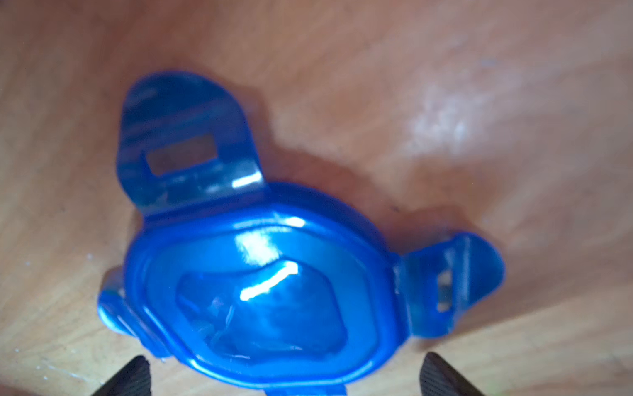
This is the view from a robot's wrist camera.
The distance between the camera and the spot at pixel (x=168, y=272) comes out to seventy-two millimetres.
The spot at pixel (x=308, y=301) appears at a camera distance of seventy-six millimetres.
Relative to the camera, the spot at pixel (x=380, y=352) sits at a depth of eighty-six millimetres.
Seen from the camera, the spot at pixel (x=573, y=261) lies at a depth of seventy-eight millimetres.
The depth of the spot at pixel (x=378, y=311) is seventy-seven millimetres.
Measured from the camera, the spot at pixel (x=554, y=271) is eighty millimetres away.
Relative to the camera, the spot at pixel (x=569, y=327) sits at a depth of ninety-two millimetres.
The distance separating the spot at pixel (x=380, y=352) and the spot at pixel (x=569, y=327) is roughly fifty-eight millimetres.
